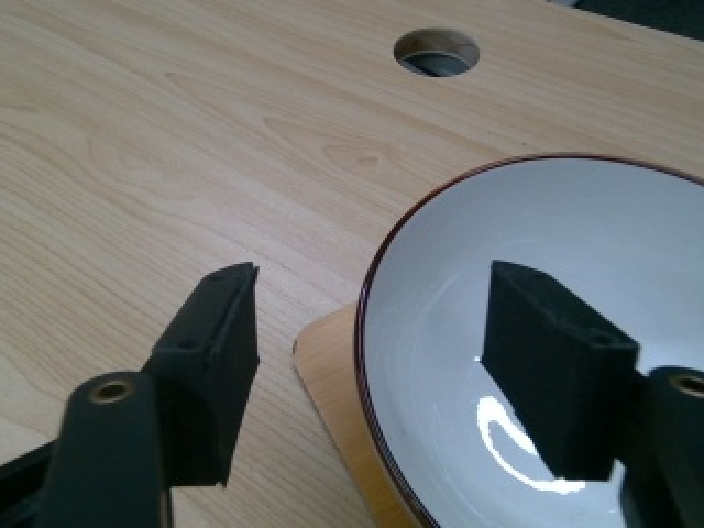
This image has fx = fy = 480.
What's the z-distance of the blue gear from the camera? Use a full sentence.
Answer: No blue gear in view, so I can't say.
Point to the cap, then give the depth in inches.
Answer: I can't find the cap in this picture.
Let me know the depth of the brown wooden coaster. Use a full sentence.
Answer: The brown wooden coaster is at a depth of 6.5 in.
